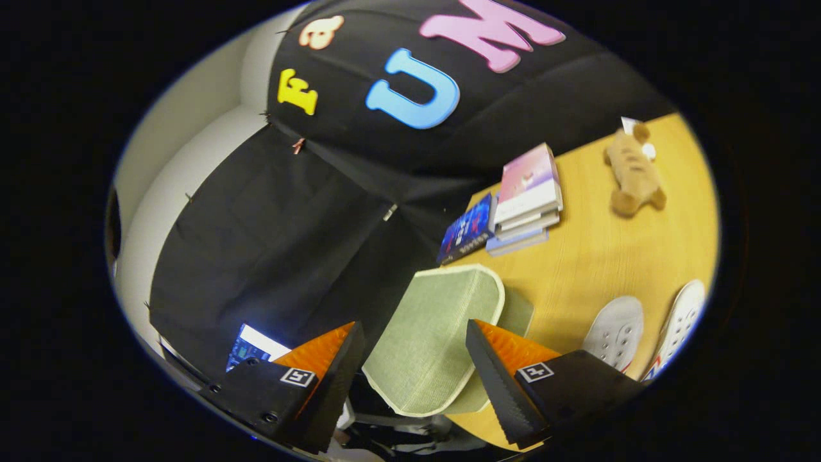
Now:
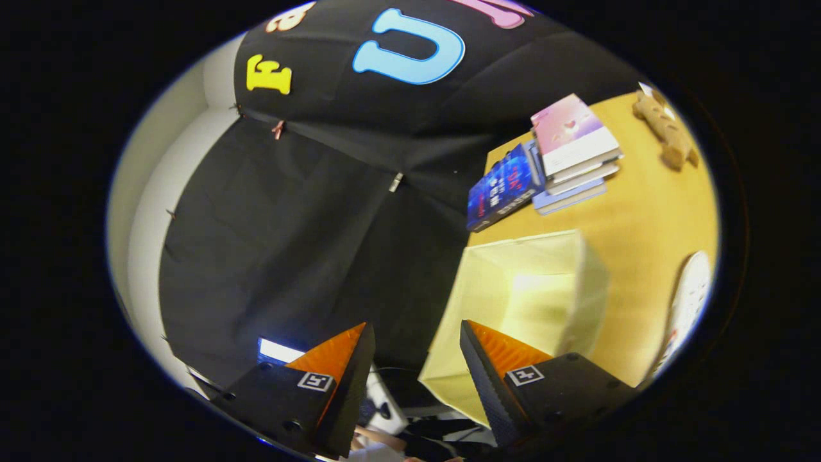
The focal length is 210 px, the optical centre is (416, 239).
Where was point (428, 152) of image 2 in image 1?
[422, 188]
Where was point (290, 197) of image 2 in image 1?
[297, 210]
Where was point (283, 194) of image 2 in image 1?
[291, 205]
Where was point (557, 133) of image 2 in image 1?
[516, 184]
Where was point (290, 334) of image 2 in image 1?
[271, 326]
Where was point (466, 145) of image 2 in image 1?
[456, 187]
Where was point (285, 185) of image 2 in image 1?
[295, 198]
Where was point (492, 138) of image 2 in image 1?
[478, 182]
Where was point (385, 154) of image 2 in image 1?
[385, 186]
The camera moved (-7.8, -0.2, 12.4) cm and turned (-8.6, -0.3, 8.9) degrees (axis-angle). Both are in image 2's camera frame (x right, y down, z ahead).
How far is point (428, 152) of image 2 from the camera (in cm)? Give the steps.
Same point in image 1: (422, 188)
Lens distortion: too large to triangulate
Estimated depth ~ 90.0 cm
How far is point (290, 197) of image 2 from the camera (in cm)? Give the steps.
Same point in image 1: (297, 210)
Lens distortion: too large to triangulate
Estimated depth ~ 82.0 cm
